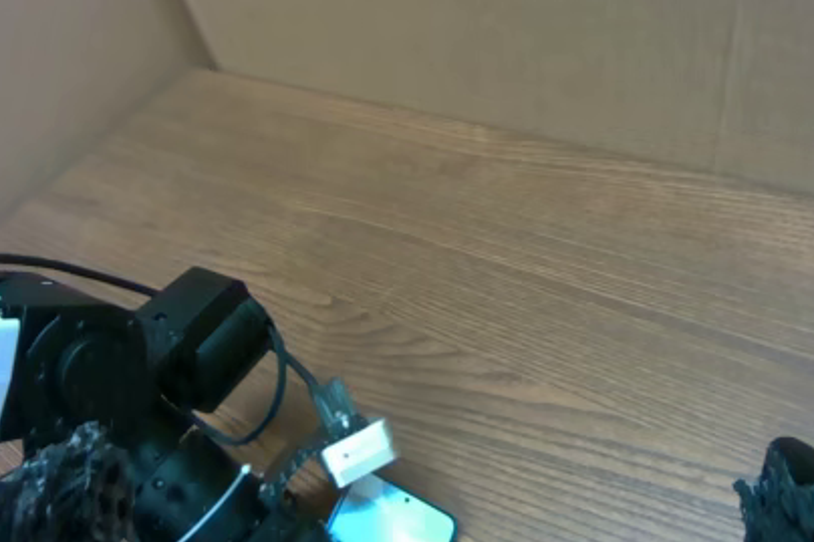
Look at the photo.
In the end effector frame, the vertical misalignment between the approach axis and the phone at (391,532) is 26.2 centimeters down.
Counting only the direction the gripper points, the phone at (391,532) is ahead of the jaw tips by 21.2 centimeters.
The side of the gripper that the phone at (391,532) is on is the left.
